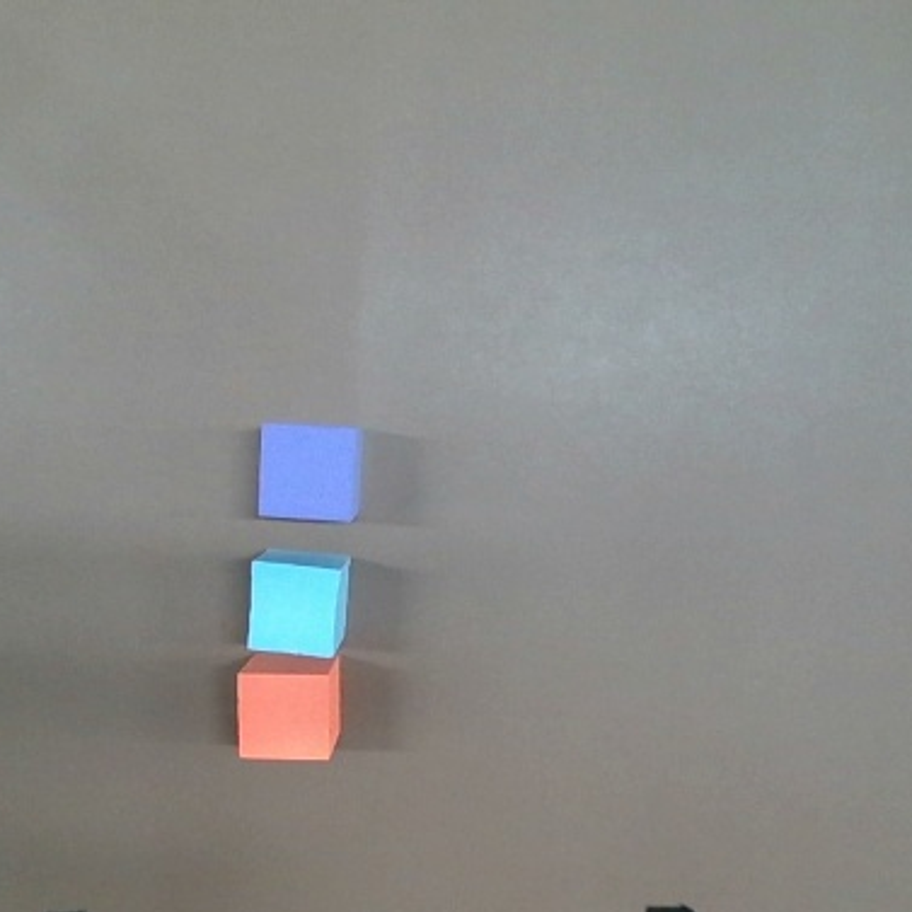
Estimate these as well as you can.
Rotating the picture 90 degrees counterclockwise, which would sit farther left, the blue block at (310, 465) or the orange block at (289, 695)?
the blue block
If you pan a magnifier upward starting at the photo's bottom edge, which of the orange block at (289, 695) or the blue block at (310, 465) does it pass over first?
the orange block
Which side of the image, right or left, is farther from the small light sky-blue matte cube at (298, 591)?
right
